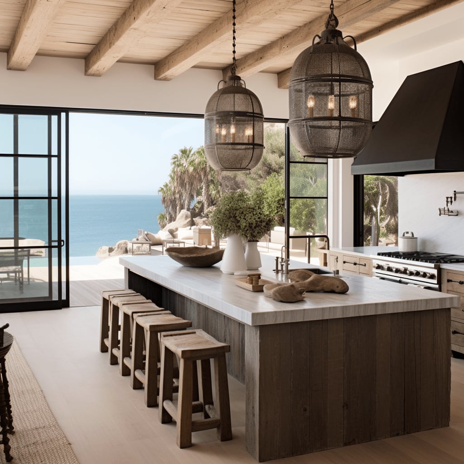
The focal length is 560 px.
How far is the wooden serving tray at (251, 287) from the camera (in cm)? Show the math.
Edge pixels: (234, 280), (274, 282)
Physical size: about 23.5 cm
Apparent size = sqrt((274 - 234)^2 + (282 - 280)^2) = 40 px
Depth = focal length * physical size / apparent size = 560 * 23.5 / 40 = 329.0 cm
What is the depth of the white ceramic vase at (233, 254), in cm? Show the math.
Edge pixels: (233, 233), (233, 274)
Physical size: about 28.7 cm
Apparent size = 274 - 233 = 41 px
Depth = focal length * physical size / apparent size = 560 * 28.7 / 41 = 392.0 cm
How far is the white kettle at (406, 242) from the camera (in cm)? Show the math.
Edge pixels: (407, 231), (407, 252)
Physical size: about 21.2 cm
Apparent size = 252 - 231 = 21 px
Depth = focal length * physical size / apparent size = 560 * 21.2 / 21 = 565.3 cm
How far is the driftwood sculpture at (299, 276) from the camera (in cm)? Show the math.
Edge pixels: (288, 277), (314, 273)
Physical size: about 17.0 cm
Apparent size = sqrt((314 - 288)^2 + (277 - 273)^2) = 26 px
Depth = focal length * physical size / apparent size = 560 * 17.0 / 26 = 366.2 cm
